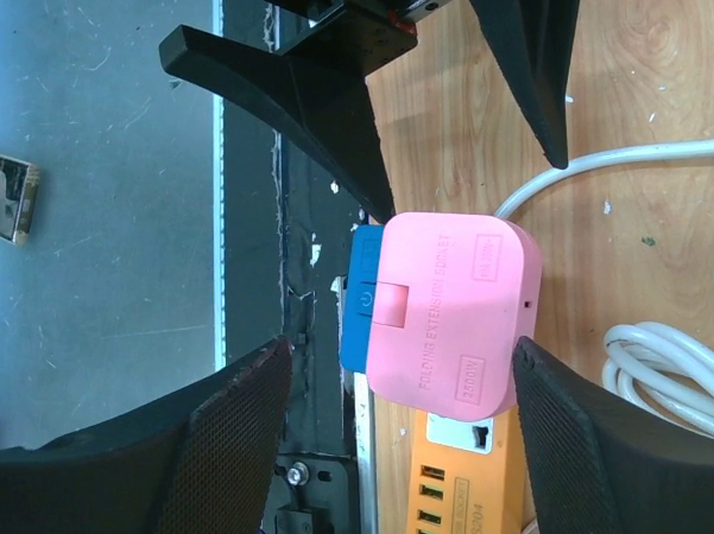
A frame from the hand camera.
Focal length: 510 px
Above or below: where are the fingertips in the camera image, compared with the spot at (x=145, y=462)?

In the camera image, the fingertips are above the spot at (x=145, y=462).

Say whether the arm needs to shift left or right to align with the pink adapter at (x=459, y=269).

The pink adapter at (x=459, y=269)? right.

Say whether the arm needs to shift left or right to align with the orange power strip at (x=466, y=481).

The orange power strip at (x=466, y=481)? right.

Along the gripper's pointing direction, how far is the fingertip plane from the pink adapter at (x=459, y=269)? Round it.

Approx. 1 inch.

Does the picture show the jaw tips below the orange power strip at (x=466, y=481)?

No.

